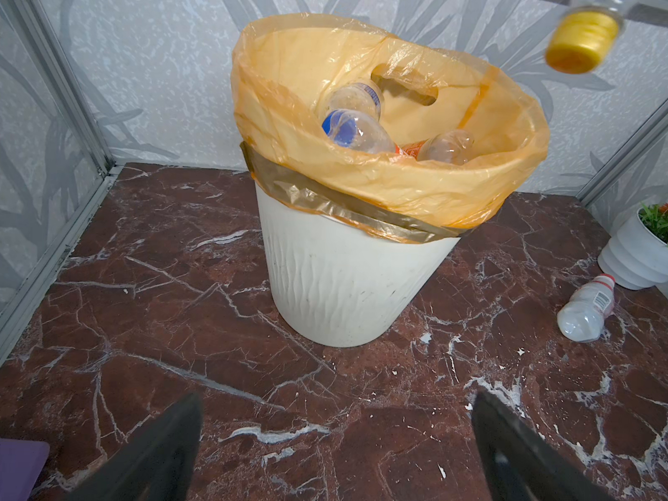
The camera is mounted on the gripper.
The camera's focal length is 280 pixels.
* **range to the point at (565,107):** 0.607m.
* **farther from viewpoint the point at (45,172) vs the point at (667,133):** The point at (667,133).
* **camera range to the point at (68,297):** 0.390m.
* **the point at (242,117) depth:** 0.208m.
